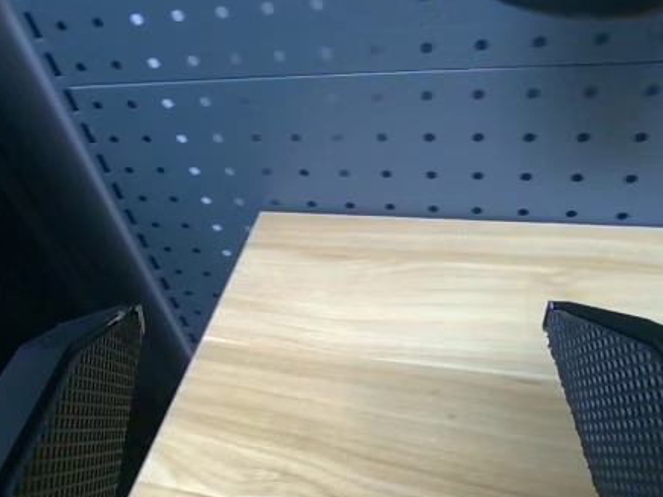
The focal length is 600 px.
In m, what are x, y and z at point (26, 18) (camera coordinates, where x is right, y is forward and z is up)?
(-0.192, 0.369, 0.145)

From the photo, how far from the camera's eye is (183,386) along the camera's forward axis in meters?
0.328

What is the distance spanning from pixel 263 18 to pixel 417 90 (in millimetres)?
92

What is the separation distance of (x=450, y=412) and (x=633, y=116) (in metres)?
0.177

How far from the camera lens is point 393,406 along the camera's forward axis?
29.5 cm

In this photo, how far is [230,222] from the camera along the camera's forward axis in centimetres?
46.8

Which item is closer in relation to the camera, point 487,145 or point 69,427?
point 69,427

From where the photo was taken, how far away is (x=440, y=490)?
25.9 centimetres

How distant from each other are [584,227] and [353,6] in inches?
7.02

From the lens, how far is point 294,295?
36.1 cm

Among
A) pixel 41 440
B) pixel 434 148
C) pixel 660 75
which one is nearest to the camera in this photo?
pixel 41 440

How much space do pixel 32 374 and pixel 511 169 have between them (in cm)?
32.9

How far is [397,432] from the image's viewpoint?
28.4cm

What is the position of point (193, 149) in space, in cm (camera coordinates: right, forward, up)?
(-9.6, 41.8, 6.9)

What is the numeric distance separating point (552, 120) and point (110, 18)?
260mm

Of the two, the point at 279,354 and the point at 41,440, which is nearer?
the point at 41,440

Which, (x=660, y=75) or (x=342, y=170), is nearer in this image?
(x=660, y=75)

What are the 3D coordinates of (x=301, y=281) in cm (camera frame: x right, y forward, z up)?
(-1.8, 36.7, -2.1)

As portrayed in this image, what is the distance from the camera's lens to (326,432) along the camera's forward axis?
0.952 feet

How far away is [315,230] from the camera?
39.6cm

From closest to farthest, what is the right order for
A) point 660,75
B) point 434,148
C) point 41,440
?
1. point 41,440
2. point 660,75
3. point 434,148

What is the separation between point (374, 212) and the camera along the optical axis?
41.4 cm

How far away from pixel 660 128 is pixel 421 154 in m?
0.126
